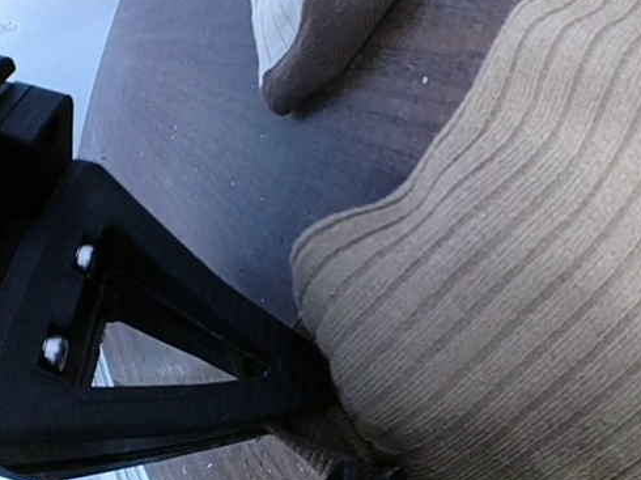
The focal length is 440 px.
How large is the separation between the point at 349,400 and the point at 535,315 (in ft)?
0.150

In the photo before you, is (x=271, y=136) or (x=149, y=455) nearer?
(x=149, y=455)

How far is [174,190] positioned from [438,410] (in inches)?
6.72

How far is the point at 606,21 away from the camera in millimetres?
60

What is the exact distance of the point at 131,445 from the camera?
74 mm

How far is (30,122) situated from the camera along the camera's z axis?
0.072 meters

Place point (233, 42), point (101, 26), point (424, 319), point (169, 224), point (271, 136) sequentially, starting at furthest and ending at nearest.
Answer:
point (101, 26)
point (169, 224)
point (233, 42)
point (271, 136)
point (424, 319)

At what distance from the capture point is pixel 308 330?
10.7 cm

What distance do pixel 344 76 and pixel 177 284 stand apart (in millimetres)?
70

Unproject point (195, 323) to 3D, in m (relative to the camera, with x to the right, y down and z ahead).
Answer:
(-0.031, 0.020, 0.106)

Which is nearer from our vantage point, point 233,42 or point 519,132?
point 519,132

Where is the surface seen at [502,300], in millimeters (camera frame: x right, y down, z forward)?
(31, 10, 71)

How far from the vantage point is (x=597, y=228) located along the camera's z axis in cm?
6.1

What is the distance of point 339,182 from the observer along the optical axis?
0.115m

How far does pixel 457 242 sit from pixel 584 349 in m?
0.031

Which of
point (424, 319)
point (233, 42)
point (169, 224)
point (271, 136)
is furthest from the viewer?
point (169, 224)

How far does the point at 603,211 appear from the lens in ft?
0.197

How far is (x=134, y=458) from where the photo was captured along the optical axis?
0.087 meters

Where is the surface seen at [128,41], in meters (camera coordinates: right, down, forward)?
(-0.183, -0.184, 0.362)

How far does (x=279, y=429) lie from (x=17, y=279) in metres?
0.068

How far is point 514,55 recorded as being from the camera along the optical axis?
7.4cm

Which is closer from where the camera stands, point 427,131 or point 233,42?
point 427,131

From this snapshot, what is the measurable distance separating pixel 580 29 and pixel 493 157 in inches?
1.17
